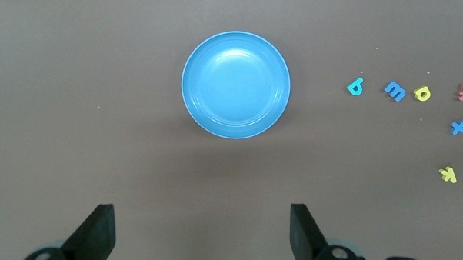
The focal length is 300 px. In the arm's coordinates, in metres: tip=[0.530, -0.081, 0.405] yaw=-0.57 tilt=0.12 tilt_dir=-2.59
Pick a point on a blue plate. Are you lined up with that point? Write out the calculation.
Blue plate: pixel (236, 77)
Where the gripper would land: (227, 89)
Offset right in the picture ≈ 0.016 m
Offset up in the picture ≈ 0.022 m
Picture right, in the arm's axes = (cos(yaw), sin(yaw)) = (cos(-0.57), sin(-0.57)) = (0.842, -0.540)
Picture up, in the arm's axes = (-sin(yaw), cos(yaw)) = (0.540, 0.842)
Move = offset right × picture right + offset up × picture up = 0.016 × (0.842, -0.540) + 0.022 × (0.540, 0.842) = (0.025, 0.010) m
Goal = tip + move = (0.530, -0.081) + (0.025, 0.010) = (0.555, -0.071) m
Length of the move = √(0.025² + 0.010²) = 0.027 m
Lined up (within 0.02 m)? 0.027 ≥ 0.02, so no
